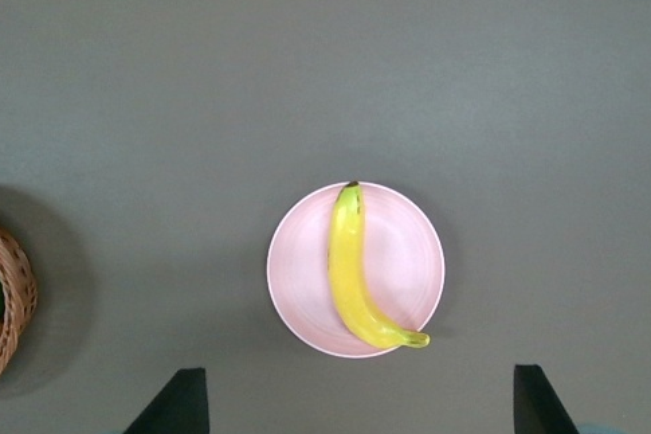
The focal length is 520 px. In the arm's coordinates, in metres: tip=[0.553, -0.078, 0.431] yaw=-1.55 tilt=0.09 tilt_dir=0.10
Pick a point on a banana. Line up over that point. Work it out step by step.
Banana: at (357, 308)
Spot straight below the gripper: (385, 227)
Offset right in the image: about -0.031 m
Offset up in the image: about -0.083 m
Image right, in the arm's axes = (cos(yaw), sin(yaw)) = (cos(-1.55), sin(-1.55)) = (0.021, -1.000)
Image up, in the arm's axes = (-sin(yaw), cos(yaw)) = (1.000, 0.021)
Move = offset right * image right + offset up * image up = -0.031 * (0.021, -1.000) + (-0.083) * (1.000, 0.021) = (-0.084, 0.029) m
Target = tip + move = (0.553, -0.078) + (-0.084, 0.029) = (0.469, -0.049) m
Length of the move = sqrt((-0.084)^2 + 0.029^2) = 0.089 m
Lined up before moving (within 0.02 m)? 0.089 >= 0.02, so no
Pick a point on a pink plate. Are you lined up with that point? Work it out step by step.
Pink plate: at (406, 265)
Spot straight below the gripper: (385, 227)
Offset right in the image: about 0.023 m
Offset up in the image: about -0.042 m
Image right, in the arm's axes = (cos(yaw), sin(yaw)) = (cos(-1.55), sin(-1.55)) = (0.021, -1.000)
Image up, in the arm's axes = (-sin(yaw), cos(yaw)) = (1.000, 0.021)
Move = offset right * image right + offset up * image up = 0.023 * (0.021, -1.000) + (-0.042) * (1.000, 0.021) = (-0.042, -0.024) m
Target = tip + move = (0.553, -0.078) + (-0.042, -0.024) = (0.511, -0.102) m
Length of the move = sqrt((-0.042)^2 + (-0.024)^2) = 0.048 m
Lined up (within 0.02 m)? 0.048 >= 0.02, so no
